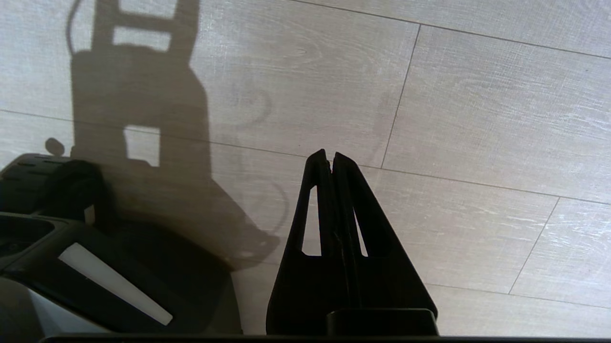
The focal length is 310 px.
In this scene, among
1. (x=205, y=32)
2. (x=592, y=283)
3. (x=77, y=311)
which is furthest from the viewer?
(x=592, y=283)

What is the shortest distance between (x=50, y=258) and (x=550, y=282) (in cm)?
70.1

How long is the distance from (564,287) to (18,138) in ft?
2.97

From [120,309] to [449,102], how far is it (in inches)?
17.57

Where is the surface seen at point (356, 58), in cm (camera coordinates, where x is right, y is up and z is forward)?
(6.5, 14.8, 39.6)

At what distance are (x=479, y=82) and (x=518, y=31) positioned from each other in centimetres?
7.1

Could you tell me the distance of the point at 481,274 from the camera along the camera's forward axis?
52.2cm

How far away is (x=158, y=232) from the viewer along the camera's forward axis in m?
0.49

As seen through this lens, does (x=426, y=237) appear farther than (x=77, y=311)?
Yes

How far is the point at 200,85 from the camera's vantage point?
41.0cm

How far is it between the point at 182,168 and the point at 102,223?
0.14 metres

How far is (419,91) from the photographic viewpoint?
0.41m

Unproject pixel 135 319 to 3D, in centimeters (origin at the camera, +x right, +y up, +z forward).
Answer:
(-15.6, -13.3, 27.7)

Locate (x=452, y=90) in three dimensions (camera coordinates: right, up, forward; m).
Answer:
(0.196, 0.111, 0.411)

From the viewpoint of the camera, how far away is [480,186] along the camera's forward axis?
46.4cm

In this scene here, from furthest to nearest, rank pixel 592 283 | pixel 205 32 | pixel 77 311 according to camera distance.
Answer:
pixel 592 283
pixel 205 32
pixel 77 311

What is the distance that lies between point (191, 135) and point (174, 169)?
0.201 feet

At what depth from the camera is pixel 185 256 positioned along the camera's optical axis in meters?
0.48

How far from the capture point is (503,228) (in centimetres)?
48.9

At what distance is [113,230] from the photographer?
46.8 centimetres

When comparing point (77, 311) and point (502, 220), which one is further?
point (502, 220)

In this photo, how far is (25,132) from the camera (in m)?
0.43

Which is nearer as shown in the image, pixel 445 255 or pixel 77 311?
pixel 77 311
